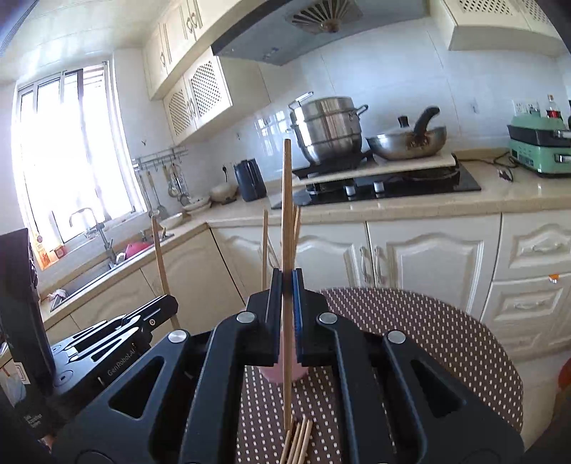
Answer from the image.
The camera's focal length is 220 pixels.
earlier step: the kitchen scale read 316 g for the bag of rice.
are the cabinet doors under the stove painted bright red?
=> no, those cabinet doors are white.
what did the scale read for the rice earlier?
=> 316 g
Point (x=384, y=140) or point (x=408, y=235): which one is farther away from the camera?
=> point (x=384, y=140)
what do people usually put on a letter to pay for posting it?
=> a postage stamp
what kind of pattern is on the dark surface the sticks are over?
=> it's covered in small, light dots spaced out in rows.
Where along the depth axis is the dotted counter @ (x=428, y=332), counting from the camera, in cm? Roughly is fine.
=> 26
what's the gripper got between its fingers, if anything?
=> it looks like it's holding a long, thin wooden stick upright.
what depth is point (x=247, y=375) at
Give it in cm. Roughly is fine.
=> 29
